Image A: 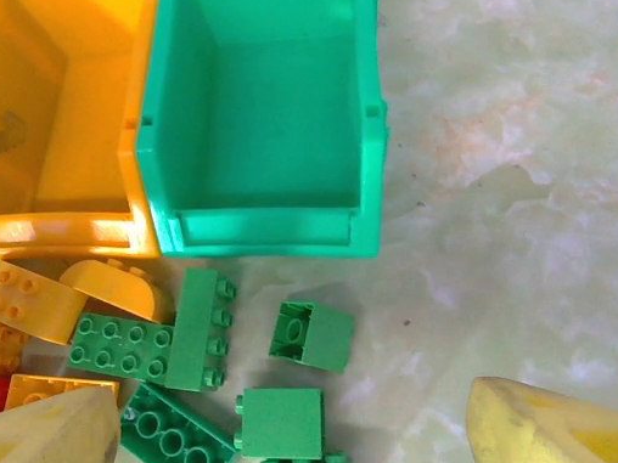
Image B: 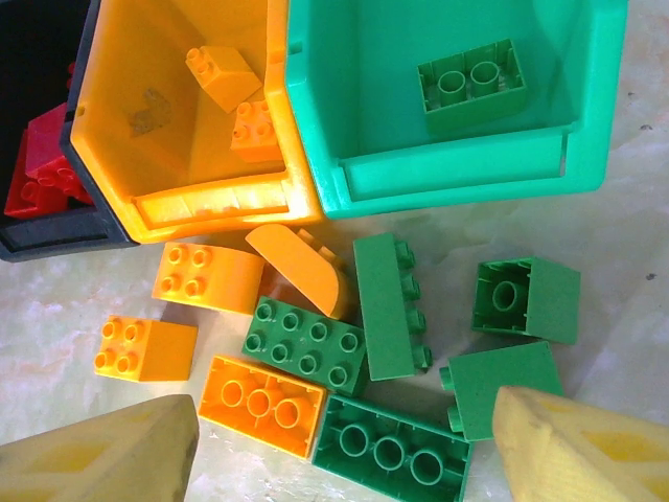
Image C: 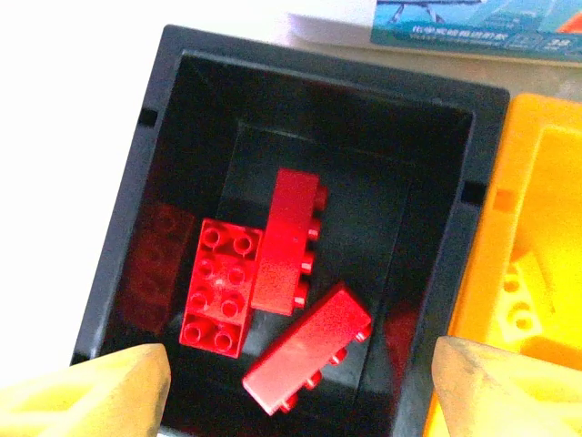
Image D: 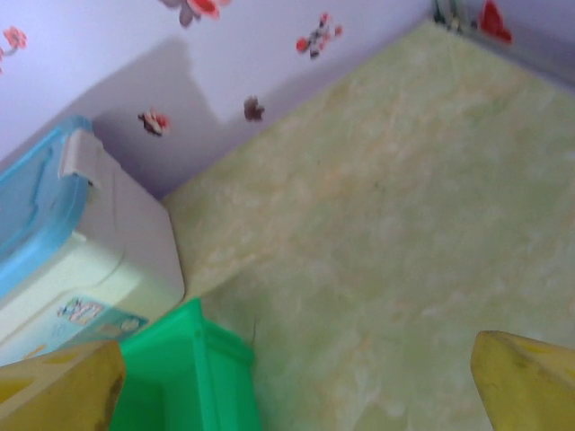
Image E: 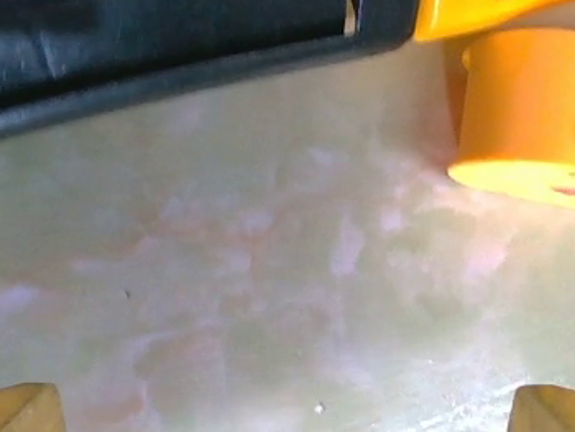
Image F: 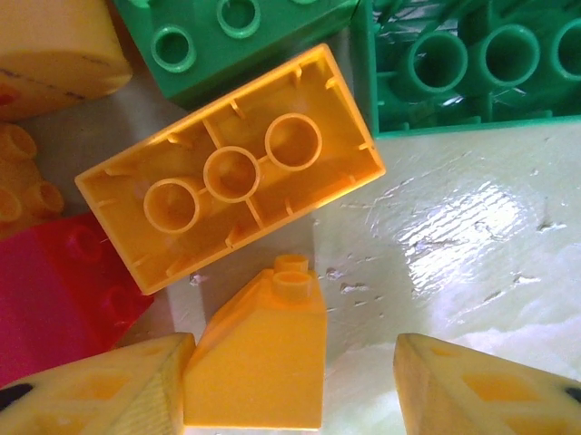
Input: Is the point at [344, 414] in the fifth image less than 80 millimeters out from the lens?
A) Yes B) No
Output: B)
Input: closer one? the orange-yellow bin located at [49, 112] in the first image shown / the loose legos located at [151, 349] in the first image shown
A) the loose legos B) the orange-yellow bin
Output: A)
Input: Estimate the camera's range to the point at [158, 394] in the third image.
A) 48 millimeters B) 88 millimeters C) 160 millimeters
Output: B)
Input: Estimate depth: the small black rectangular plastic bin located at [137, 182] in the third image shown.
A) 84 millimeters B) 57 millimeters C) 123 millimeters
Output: C)
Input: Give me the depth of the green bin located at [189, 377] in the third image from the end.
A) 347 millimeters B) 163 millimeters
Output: A)
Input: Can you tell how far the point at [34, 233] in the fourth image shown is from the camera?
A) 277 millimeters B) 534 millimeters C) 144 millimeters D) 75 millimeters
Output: A)
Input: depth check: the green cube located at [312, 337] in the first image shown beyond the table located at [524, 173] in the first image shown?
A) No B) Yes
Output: A)
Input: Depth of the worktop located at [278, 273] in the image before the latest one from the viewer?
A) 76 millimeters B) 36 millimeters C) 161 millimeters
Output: C)
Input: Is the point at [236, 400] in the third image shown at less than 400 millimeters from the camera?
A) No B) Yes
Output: B)
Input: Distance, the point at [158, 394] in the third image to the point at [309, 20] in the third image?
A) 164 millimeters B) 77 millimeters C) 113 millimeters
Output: A)
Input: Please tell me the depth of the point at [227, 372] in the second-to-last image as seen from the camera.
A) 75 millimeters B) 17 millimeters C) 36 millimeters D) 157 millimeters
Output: D)
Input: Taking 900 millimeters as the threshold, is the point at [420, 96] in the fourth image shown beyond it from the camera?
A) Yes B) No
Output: B)
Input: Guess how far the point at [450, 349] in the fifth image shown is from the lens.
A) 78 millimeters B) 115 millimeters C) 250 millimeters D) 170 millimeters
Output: D)
